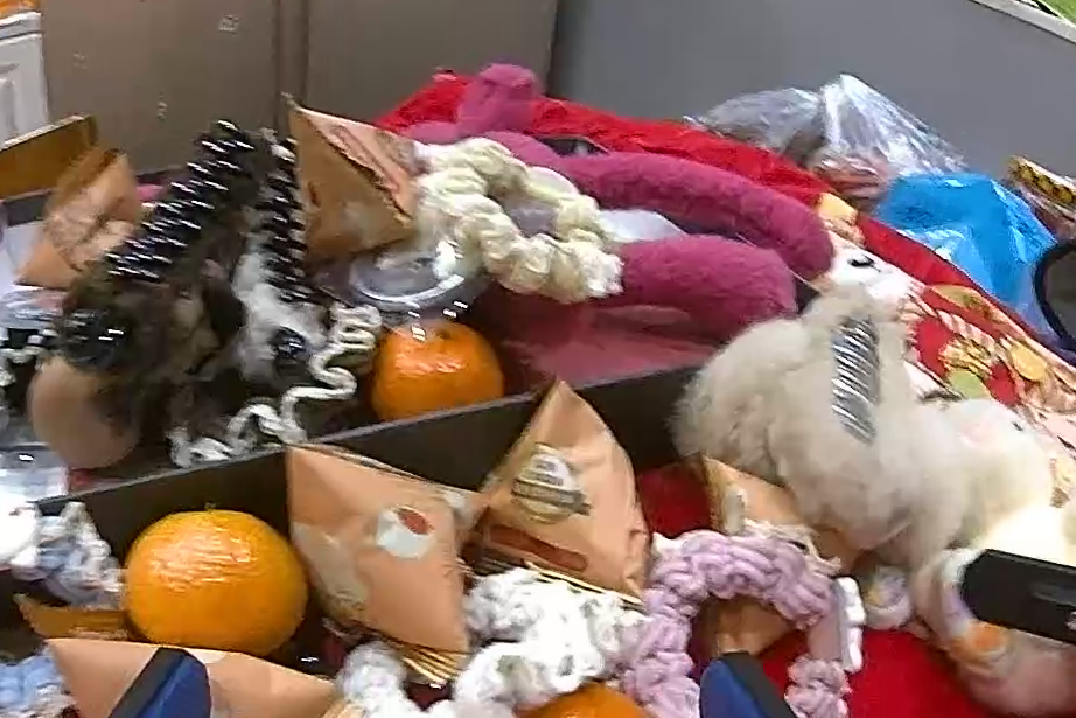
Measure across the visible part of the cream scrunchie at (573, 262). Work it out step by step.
Actual size ~ 6.6 cm
Opposite edges: (422, 175), (621, 276)
Size in pixels = sqrt((621 - 422)**2 + (276 - 175)**2) = 223 px
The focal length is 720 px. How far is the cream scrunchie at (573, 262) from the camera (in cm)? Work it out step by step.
Distance = focal length * actual size / size in pixels = 720 * 6.6 / 223 = 21.3 cm
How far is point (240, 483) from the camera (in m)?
0.16
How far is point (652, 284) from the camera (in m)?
0.26
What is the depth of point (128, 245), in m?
0.16
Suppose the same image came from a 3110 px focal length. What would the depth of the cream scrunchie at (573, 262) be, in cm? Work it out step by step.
Distance = focal length * actual size / size in pixels = 3110 * 6.6 / 223 = 92.0 cm
